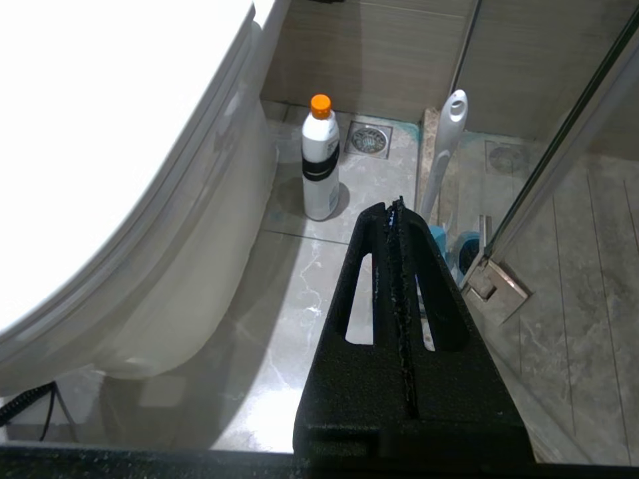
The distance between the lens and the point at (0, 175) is 37 centimetres.
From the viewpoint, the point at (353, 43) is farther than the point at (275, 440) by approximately 19 centimetres.
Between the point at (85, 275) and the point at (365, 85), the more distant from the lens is the point at (365, 85).
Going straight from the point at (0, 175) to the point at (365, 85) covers 71 centimetres.
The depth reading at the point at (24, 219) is 35 centimetres.
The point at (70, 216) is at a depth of 35 centimetres.
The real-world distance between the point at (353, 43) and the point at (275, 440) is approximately 73 centimetres.
